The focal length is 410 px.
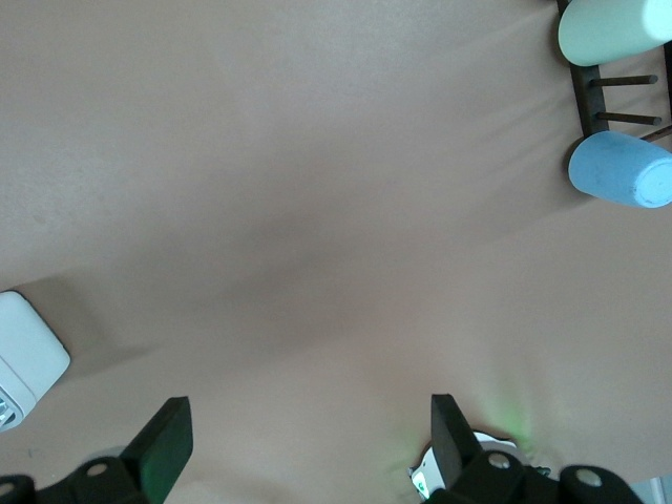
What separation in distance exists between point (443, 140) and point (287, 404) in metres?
0.470

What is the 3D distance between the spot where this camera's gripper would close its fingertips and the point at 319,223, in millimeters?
393

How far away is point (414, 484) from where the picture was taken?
71.3cm

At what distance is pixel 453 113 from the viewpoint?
1.618 ft

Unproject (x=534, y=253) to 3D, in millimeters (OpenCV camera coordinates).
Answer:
(276, 0, 568)

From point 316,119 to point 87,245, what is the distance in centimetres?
35.1

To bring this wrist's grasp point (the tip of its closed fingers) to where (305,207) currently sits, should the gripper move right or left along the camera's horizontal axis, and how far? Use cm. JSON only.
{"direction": "left", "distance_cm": 3.3}

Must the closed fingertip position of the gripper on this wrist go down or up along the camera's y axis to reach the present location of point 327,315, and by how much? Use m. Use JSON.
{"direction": "down", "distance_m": 0.031}

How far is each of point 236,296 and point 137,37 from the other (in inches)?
13.42

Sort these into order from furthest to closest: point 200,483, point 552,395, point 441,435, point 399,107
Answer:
point 200,483 → point 552,395 → point 399,107 → point 441,435

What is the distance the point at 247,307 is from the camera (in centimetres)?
58.8

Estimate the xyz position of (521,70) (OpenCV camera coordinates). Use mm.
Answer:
(216, -216, 476)

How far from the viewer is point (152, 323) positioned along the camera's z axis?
1.950ft

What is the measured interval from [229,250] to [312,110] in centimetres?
21.5

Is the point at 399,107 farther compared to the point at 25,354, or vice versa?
the point at 25,354

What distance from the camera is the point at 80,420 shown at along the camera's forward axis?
0.661m

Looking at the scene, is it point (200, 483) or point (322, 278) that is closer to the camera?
point (322, 278)

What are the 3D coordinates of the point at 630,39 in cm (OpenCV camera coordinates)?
(27.7, -20.4, 38.3)

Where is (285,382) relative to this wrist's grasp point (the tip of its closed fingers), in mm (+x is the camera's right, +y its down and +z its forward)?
(-74, 145, 479)

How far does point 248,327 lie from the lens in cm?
60.2

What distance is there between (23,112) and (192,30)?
8.99 inches

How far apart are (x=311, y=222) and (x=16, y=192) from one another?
37.8cm

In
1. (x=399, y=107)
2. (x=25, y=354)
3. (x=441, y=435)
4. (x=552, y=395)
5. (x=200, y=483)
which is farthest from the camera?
(x=200, y=483)

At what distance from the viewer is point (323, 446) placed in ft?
2.293

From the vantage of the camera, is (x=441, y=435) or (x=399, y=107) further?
(x=399, y=107)

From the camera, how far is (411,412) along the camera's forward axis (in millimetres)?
674

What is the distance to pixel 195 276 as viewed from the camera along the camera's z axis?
567 mm
